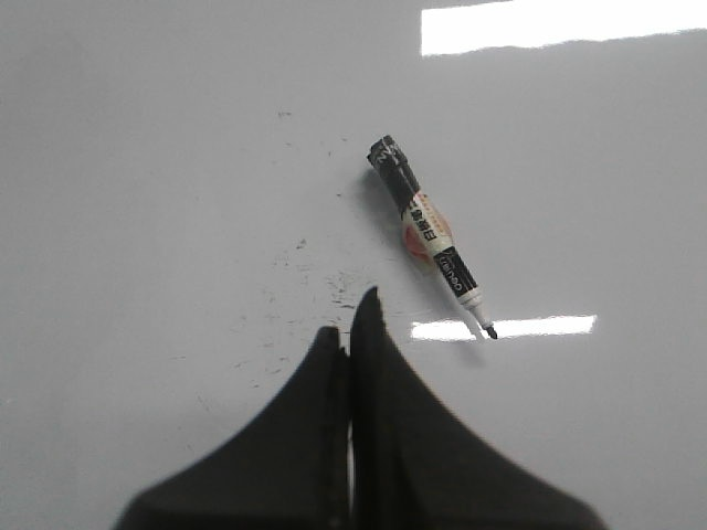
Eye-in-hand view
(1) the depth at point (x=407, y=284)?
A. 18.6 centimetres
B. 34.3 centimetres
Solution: B
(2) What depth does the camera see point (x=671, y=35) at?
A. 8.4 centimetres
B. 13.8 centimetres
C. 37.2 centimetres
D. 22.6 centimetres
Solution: C
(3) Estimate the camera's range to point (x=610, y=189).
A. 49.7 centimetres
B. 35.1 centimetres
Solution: B
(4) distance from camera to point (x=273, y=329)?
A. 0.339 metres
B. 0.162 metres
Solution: A
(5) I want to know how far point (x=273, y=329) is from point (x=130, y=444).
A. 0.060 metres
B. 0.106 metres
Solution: B
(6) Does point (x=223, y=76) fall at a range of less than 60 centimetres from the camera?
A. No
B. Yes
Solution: B
